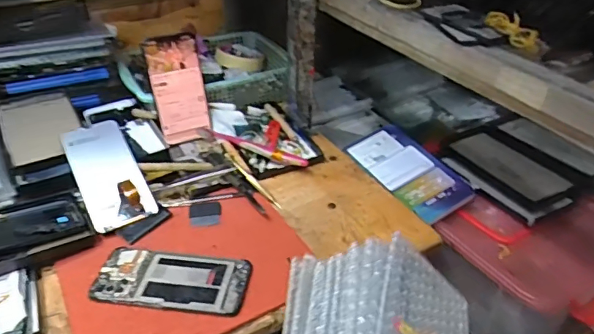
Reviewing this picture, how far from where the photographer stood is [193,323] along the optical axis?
45.9 cm

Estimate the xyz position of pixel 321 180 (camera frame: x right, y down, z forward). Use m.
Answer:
(0.034, 0.019, 0.644)

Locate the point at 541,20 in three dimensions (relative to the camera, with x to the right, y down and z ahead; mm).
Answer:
(230, -138, 448)

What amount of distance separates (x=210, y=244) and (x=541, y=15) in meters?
0.414

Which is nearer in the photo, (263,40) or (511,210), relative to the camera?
(511,210)

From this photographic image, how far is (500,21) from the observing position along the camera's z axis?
45.3 centimetres

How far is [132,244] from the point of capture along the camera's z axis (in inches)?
21.19

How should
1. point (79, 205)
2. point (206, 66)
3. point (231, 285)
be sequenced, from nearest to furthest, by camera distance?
1. point (231, 285)
2. point (79, 205)
3. point (206, 66)

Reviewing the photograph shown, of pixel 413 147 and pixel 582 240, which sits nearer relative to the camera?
pixel 582 240

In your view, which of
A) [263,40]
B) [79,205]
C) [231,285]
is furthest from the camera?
[263,40]

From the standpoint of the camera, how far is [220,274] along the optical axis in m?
0.505

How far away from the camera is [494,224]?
2.008 feet

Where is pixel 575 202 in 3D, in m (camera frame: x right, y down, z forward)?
(0.365, 0.047, 0.621)

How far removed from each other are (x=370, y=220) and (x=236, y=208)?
0.166 metres

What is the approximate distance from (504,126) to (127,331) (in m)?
0.594

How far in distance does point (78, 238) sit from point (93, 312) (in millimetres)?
103

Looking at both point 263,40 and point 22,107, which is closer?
point 22,107

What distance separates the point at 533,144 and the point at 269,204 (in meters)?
0.392

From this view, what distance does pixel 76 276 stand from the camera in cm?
50.5

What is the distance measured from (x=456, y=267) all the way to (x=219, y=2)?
0.568 meters

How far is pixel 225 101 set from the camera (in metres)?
0.747

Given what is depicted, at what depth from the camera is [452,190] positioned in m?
0.621

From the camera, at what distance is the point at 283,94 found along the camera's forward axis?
786mm
